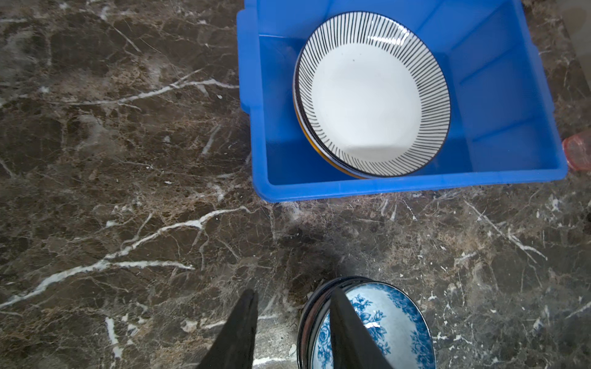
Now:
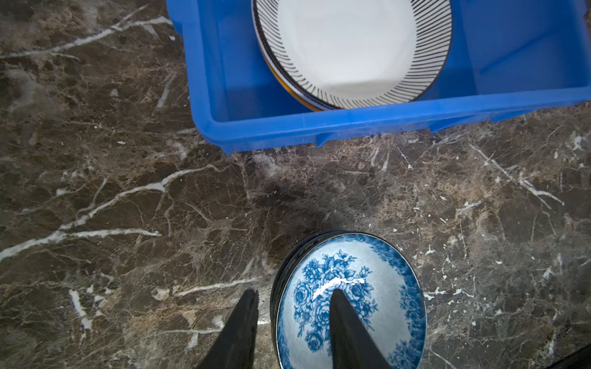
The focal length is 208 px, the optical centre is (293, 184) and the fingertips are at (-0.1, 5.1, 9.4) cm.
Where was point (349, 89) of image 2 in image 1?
[367, 152]
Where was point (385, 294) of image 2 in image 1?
[397, 338]
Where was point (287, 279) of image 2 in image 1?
[313, 323]
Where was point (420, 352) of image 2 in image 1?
out of view
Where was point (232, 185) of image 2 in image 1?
[260, 226]
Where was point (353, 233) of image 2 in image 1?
[375, 282]
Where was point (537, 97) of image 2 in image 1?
[519, 176]
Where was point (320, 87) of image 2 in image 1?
[343, 150]
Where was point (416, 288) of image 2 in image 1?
[426, 335]
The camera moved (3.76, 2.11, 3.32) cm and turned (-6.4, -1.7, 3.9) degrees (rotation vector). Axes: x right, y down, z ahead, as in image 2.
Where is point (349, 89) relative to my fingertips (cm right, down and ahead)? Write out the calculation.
Same point in image 1: (367, 152)
Lens distortion: small, but non-square pixels can throw off triangulation
Estimated depth ≈ 22.1 cm
Right of the camera ≈ 6.0 cm
Down from the camera ≈ -9.5 cm
Offset = (right, down, depth) - fingertips = (6.0, -9.5, 22.1) - (-0.1, 5.1, 9.4) = (6.1, -14.6, 12.7) cm
Between the fingers? no
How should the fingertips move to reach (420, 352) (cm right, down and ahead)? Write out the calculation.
Same point in image 1: out of view, so can't triangulate
Estimated depth ≈ 15.6 cm
Right of the camera ≈ 9.6 cm
Down from the camera ≈ 11.9 cm
Offset = (right, down, depth) - fingertips = (9.6, 11.9, 15.6) - (-0.1, 5.1, 9.4) = (9.7, 6.8, 6.2) cm
Between the fingers? no
